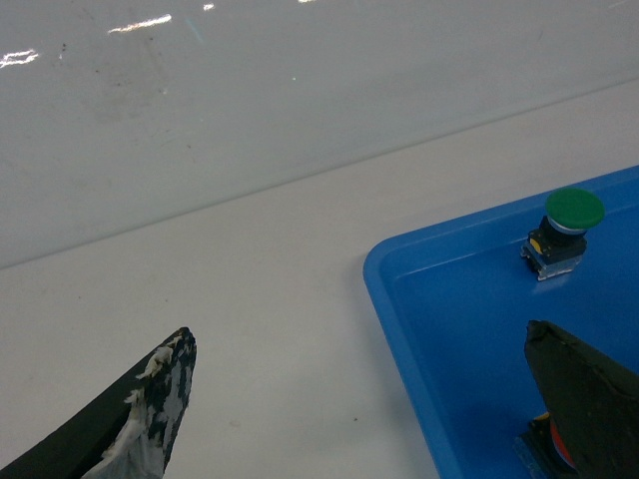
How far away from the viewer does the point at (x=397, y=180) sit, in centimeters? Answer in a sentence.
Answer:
From the lens, the point at (x=397, y=180) is about 44.8 centimeters away.
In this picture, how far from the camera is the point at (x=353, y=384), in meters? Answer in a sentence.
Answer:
The estimated depth of the point at (x=353, y=384) from the camera is 0.311 meters.
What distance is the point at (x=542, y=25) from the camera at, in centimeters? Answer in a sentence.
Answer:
The distance between the lens and the point at (x=542, y=25) is 45.3 centimeters.
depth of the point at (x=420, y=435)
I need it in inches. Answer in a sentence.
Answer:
From where the picture was taken, the point at (x=420, y=435) is about 11.1 inches away.
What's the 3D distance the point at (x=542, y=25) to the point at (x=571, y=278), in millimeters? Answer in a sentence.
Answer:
A string stretched from the point at (x=542, y=25) to the point at (x=571, y=278) would measure 304 millimeters.
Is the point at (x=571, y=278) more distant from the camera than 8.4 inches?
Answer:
Yep.
